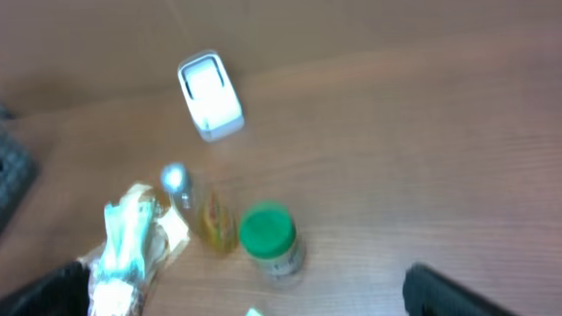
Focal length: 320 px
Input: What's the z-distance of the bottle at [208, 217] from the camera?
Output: Depth: 37.6cm.
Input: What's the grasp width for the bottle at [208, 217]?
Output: Around 4.9cm across.
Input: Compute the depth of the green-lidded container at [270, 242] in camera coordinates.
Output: The depth is 35.1cm.
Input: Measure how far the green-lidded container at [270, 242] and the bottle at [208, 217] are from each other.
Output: roughly 8.0cm
